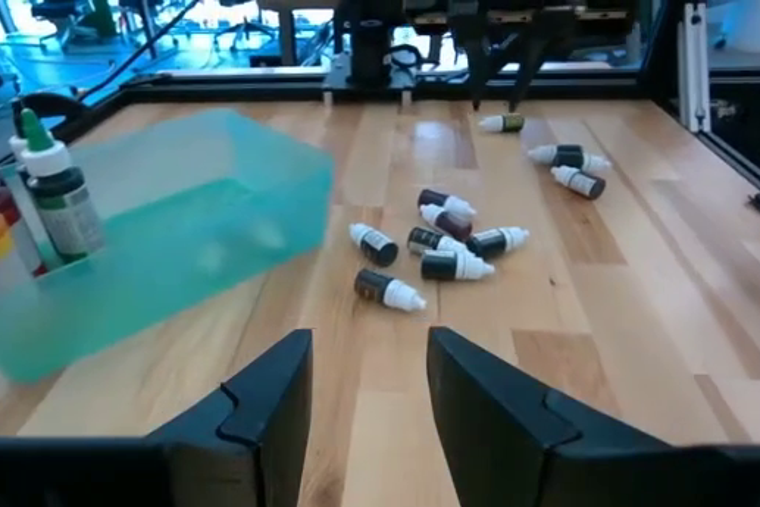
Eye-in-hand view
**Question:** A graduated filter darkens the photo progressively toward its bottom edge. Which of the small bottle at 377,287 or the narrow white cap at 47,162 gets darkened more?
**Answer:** the small bottle

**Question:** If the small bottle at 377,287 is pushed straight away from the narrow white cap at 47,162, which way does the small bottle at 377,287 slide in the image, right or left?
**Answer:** right

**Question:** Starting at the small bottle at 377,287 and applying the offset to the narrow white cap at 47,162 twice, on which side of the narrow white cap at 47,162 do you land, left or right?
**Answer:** left

